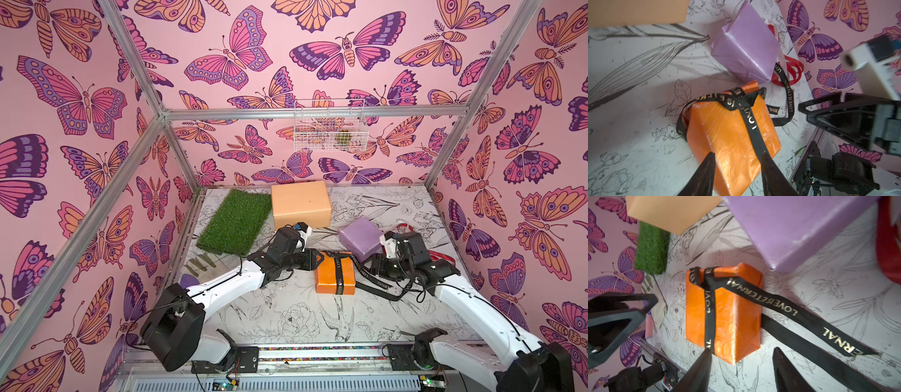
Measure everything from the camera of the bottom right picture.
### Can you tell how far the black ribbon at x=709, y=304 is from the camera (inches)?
6.9 inches or so.

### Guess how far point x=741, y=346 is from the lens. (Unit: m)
I'd estimate 0.158 meters.

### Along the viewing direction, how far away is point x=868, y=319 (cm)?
Estimated at 13.7 centimeters.

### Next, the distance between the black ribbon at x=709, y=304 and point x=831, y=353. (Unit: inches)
I'd say 7.6 inches.

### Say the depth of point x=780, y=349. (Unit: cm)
About 8.9 centimeters from the camera.

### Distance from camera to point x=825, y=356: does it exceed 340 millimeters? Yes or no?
no

